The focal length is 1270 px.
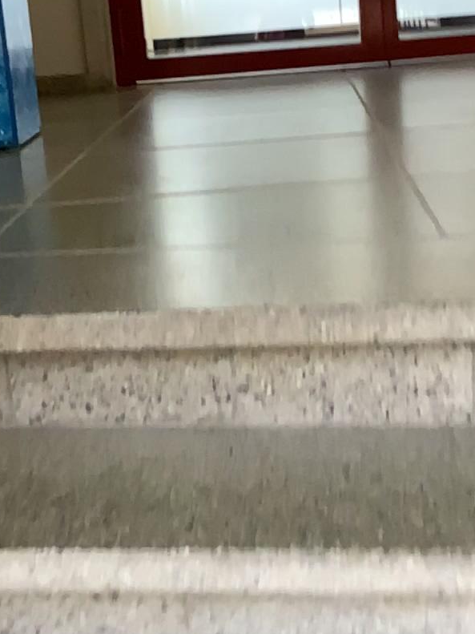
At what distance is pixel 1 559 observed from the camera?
4.49 feet

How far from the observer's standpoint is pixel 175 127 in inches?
129

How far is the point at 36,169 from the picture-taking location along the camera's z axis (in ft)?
9.37

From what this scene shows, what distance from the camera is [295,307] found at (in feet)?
5.07

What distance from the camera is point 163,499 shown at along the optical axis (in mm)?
1431

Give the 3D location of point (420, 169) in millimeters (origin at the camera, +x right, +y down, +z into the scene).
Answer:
(343, -276, 2352)

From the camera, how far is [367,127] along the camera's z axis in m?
2.96

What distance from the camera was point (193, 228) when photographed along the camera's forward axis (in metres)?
2.03

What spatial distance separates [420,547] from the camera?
1.28 meters

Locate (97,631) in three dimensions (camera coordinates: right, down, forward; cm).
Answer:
(-15, 34, 143)

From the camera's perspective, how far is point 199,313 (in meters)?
1.57
